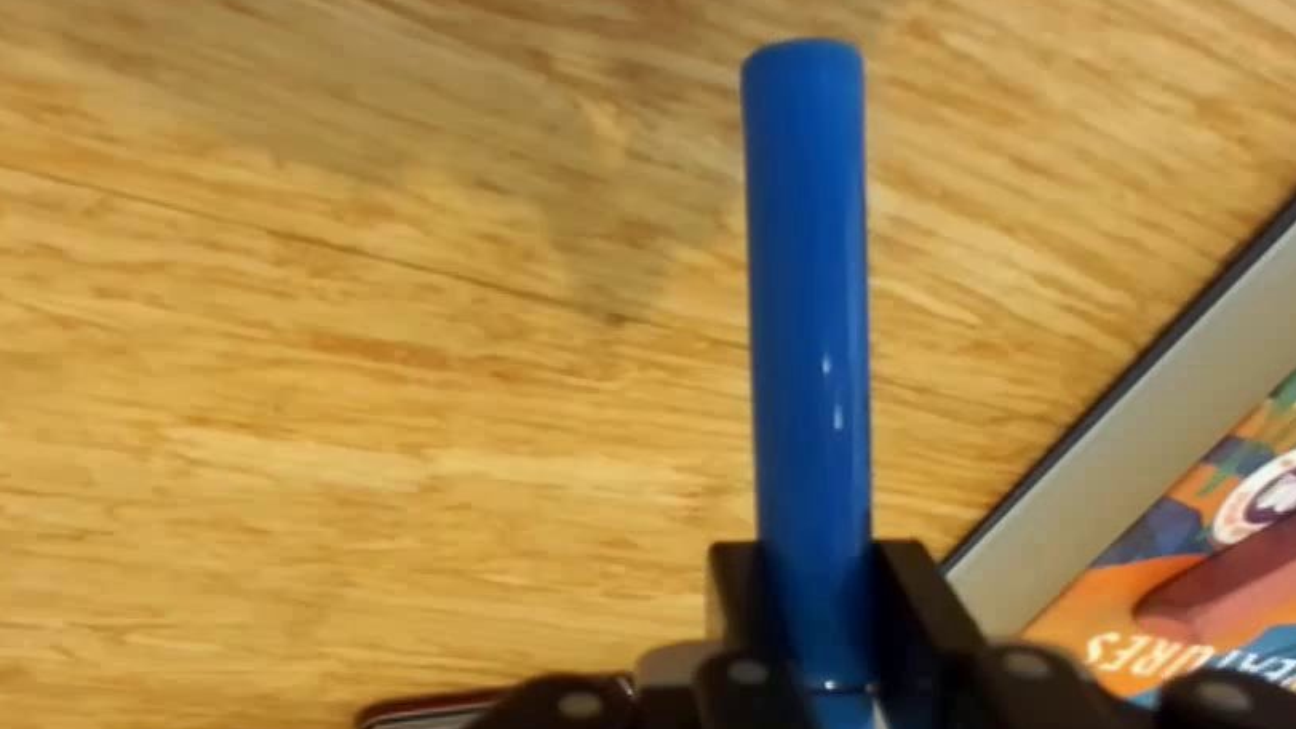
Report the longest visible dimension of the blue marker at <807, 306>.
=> 8.7 cm
